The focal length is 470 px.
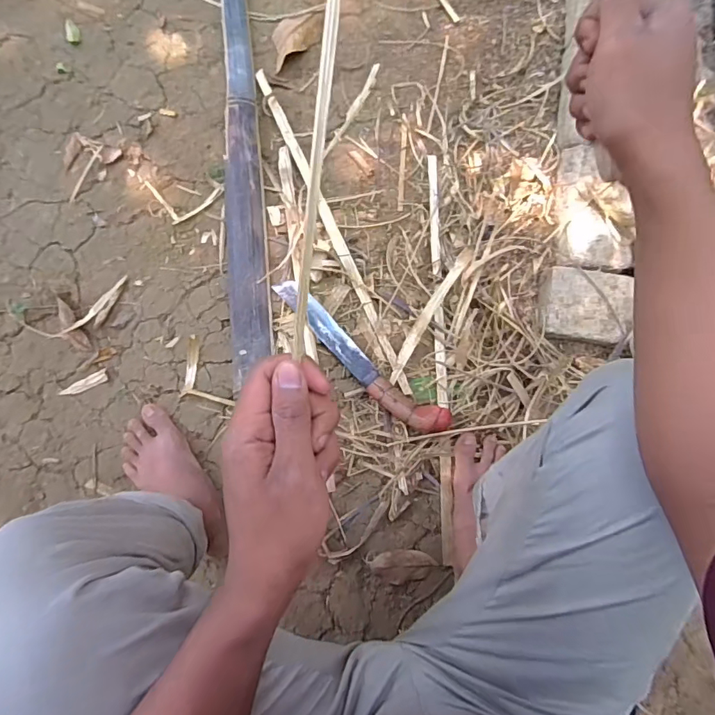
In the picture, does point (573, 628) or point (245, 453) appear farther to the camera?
point (573, 628)

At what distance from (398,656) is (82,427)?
589 mm

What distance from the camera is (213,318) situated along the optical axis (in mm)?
777

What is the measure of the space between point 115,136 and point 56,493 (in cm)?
63.1

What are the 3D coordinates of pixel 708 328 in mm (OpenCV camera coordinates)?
(211, -18, 286)

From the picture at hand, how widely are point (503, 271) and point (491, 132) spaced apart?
31.4 centimetres

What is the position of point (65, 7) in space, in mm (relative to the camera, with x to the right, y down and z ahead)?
(-578, -692, 938)

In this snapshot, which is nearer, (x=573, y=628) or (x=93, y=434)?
(x=573, y=628)

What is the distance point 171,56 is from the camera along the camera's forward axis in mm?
912

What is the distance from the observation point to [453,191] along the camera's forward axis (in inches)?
32.29

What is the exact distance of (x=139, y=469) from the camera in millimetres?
723

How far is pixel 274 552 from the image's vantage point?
0.790 feet

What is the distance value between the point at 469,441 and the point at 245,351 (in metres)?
0.371

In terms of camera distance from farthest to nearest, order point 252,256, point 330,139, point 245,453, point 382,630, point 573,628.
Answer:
point 330,139, point 252,256, point 382,630, point 573,628, point 245,453

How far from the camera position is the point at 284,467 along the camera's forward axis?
0.808 feet

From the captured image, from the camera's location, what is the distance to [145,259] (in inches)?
32.00

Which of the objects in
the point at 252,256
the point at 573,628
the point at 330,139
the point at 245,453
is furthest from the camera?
the point at 330,139

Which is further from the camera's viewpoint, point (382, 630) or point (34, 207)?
point (34, 207)

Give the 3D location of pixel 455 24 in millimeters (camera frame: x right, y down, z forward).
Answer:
(191, -646, 920)

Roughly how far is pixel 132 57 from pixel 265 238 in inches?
18.93

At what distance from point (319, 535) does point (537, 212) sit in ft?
2.353

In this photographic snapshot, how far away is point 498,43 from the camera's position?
35.80 inches

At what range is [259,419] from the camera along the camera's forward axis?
26.1 centimetres
